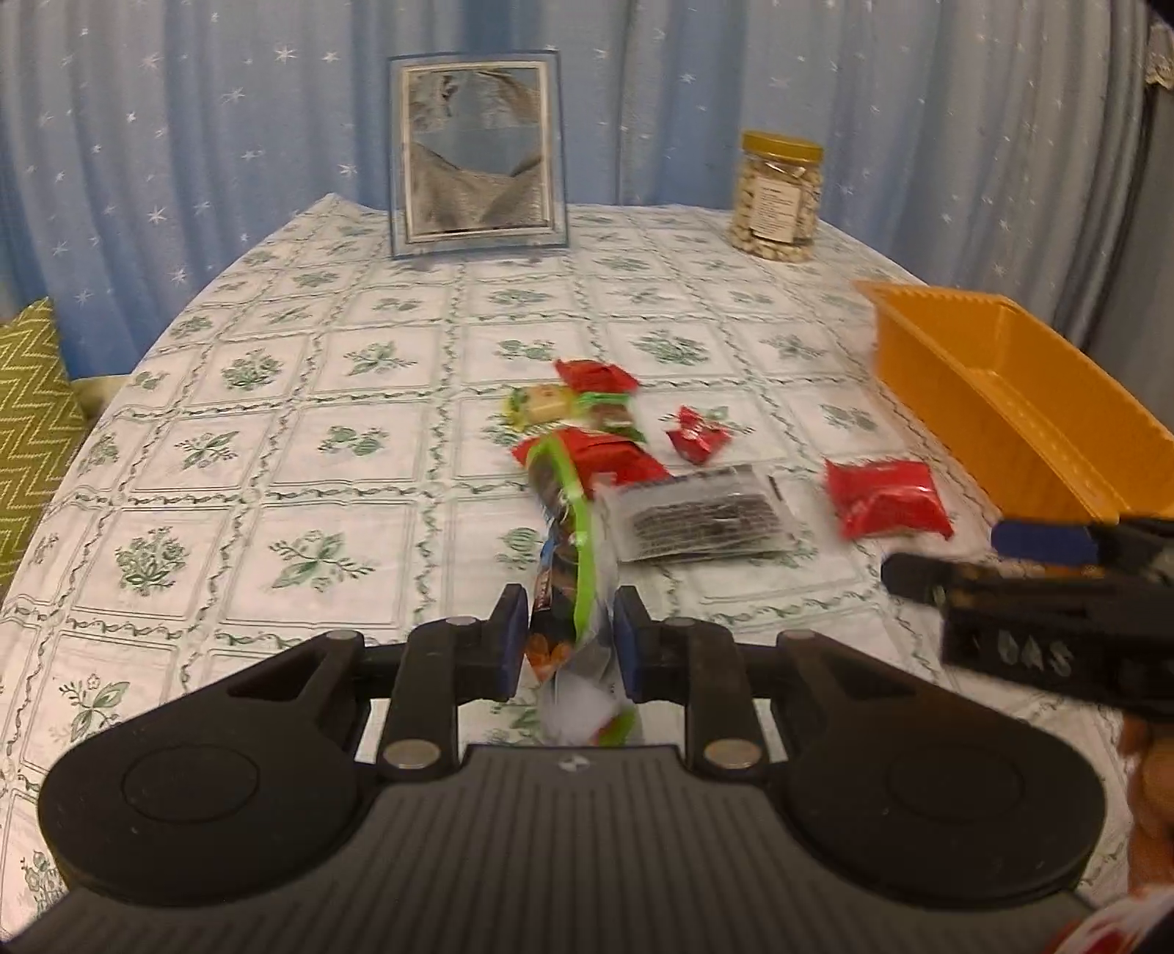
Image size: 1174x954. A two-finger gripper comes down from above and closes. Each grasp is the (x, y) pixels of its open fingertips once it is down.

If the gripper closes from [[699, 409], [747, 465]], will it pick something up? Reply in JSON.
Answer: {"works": false, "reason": "slips"}

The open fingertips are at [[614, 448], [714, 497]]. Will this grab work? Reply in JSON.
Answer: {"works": false, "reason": "misses"}

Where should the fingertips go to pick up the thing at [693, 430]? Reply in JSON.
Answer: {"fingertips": [[666, 466], [713, 418]]}

